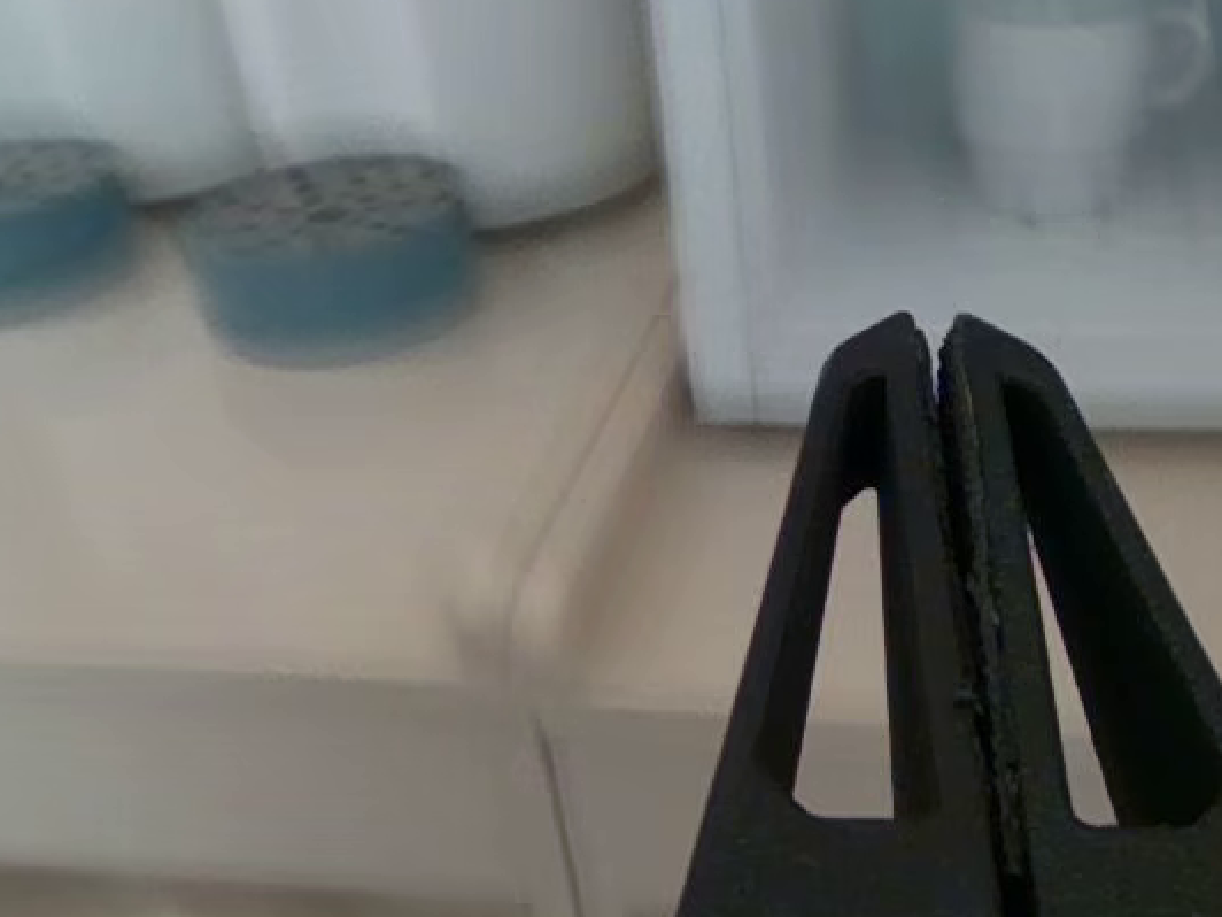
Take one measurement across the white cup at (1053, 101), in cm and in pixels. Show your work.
True size ≈ 8.9 cm
Endpoints: (954, 101), (1184, 101)
Size in pixels = 1184 - 954 = 230 px
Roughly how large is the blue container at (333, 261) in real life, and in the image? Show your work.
True size ≈ 11.1 cm
Endpoints: (203, 291), (469, 230)
Size in pixels = √((469 - 203)² + (291 - 230)²) = 273 px
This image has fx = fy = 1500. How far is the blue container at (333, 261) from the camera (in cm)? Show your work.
Depth = focal length · true size / size in pixels = 1500 · 11.1 / 273 = 61.0 cm
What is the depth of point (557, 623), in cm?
42.0
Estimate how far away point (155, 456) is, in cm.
55.4
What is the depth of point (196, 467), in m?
0.55
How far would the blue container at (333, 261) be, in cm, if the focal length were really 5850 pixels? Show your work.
Depth = focal length · true size / size in pixels = 5850 · 11.1 / 273 = 237.9 cm
